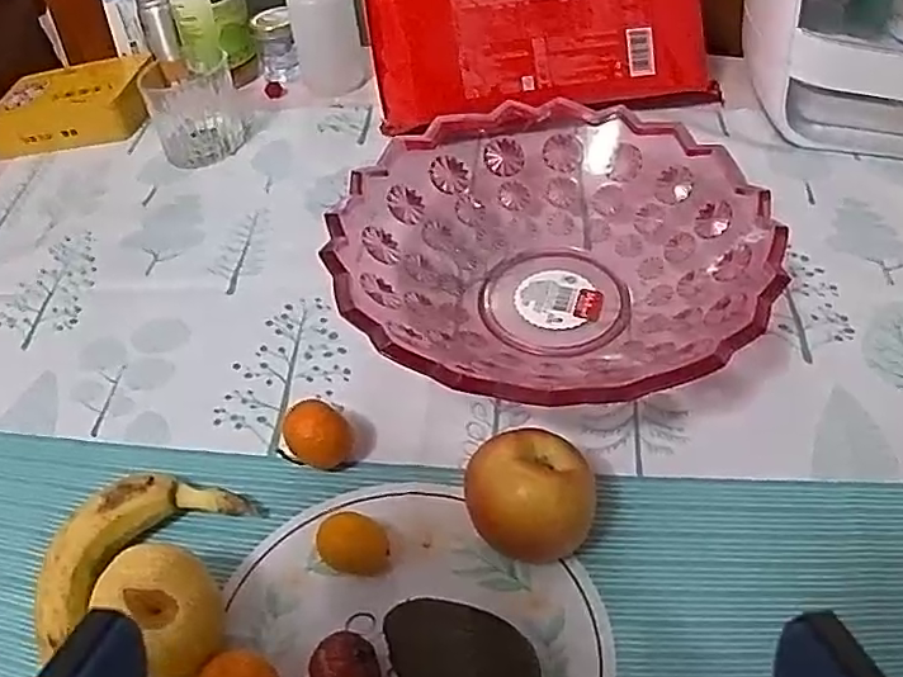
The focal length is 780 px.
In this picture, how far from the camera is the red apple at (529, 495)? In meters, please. Estimated at 0.350m.
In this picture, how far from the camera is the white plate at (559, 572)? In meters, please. Estimated at 0.385m.
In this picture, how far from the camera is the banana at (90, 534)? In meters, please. Estimated at 0.383m.
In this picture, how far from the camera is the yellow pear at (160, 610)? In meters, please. Estimated at 0.336m.
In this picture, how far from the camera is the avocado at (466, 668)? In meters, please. Estimated at 0.307m.
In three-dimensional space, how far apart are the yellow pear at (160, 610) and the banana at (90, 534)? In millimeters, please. Roughly 81mm in a straight line.
